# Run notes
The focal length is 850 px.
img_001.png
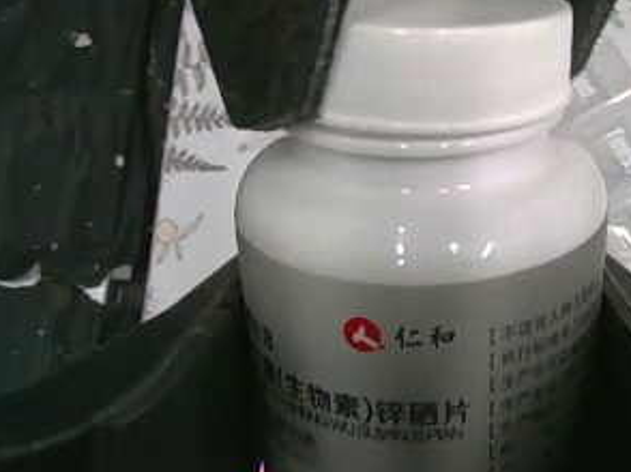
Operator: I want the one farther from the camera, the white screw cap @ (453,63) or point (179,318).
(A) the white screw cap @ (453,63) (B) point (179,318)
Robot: B
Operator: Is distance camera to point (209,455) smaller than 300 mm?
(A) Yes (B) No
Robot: A
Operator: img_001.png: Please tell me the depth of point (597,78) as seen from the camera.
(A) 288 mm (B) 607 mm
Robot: A
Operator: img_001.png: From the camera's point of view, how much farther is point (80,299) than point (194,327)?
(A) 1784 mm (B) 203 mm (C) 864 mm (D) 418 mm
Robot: B
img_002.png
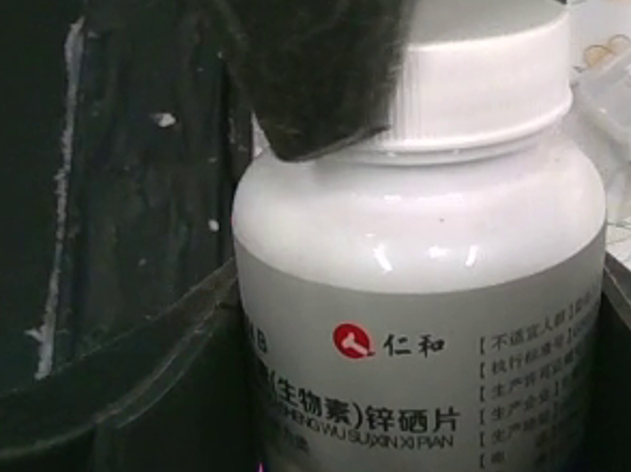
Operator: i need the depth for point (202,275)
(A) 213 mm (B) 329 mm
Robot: B
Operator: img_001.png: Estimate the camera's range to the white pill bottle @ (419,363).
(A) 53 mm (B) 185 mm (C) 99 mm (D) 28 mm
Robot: C
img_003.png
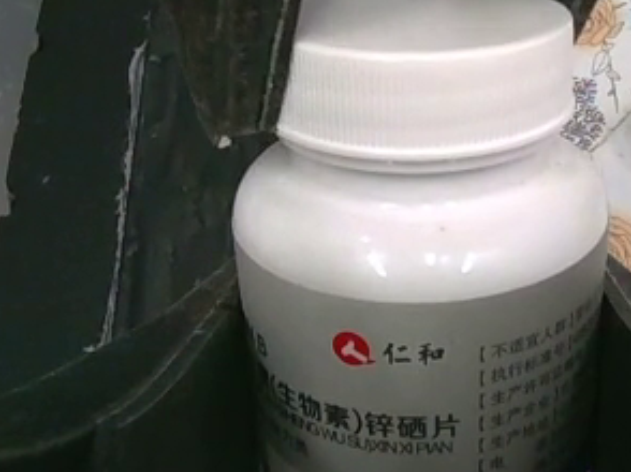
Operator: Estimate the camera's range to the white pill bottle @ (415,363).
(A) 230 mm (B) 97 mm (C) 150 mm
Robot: B
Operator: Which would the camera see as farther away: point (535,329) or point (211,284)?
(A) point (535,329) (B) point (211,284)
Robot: B
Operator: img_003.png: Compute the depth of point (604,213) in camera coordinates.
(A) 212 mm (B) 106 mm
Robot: B
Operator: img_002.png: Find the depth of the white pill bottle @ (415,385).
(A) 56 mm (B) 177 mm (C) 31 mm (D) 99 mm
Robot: D
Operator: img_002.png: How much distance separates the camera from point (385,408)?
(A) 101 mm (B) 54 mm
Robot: A
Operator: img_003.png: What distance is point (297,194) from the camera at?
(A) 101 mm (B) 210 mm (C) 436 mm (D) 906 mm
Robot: A
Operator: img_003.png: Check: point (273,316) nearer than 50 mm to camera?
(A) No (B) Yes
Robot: A
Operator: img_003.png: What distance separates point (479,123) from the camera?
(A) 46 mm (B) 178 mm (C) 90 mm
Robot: C
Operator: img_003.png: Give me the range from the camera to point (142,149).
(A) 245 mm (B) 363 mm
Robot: B
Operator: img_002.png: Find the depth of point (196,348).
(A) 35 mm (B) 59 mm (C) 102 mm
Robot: C
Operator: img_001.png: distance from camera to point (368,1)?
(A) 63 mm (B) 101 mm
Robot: B
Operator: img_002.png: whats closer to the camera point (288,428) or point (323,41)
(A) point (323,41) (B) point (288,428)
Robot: A
